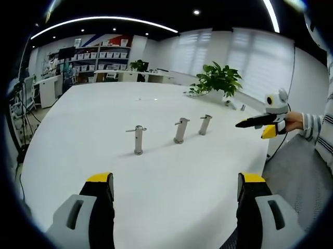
Query: Depth reading at the cotter pin at x=136, y=130? In cm, please. Answer in a sentence.
Result: It's 18.9 centimetres away.
Query: Compared to the point at x=121, y=203, how much farther from the lens is the point at x=219, y=149? In cm, please. Tell me briefly.
Result: Roughly 17.8 centimetres.
Query: What distance is the point at x=116, y=75 from the camera at? In cm, please. Answer in a sentence.
Result: Its depth is about 367.0 centimetres.
Query: Camera-wise, the point at x=202, y=45 or the point at x=96, y=152, which is closer? Tell me briefly.
Result: The point at x=96, y=152, by the look of it.
Query: Length of the straight line joining the cotter pin at x=136, y=130 and the point at x=239, y=192? In cm, please. Tell me briefly.
Result: About 18.0 centimetres, straight-line.
Query: Using depth, how far is the point at x=268, y=134 from the point at x=202, y=45? In cm, please. Answer in a sentence.
Result: My estimate is 366.7 centimetres.
Query: How far is the point at x=268, y=134 from me, looking through this camera? In cm, please. Answer in a sentence.
Result: The camera is 18.5 centimetres from the point at x=268, y=134.
Query: Measure the point at x=116, y=75 to the point at x=219, y=149, straight line. In cm, please. Tell me briefly.
Result: 467.8 centimetres or so.
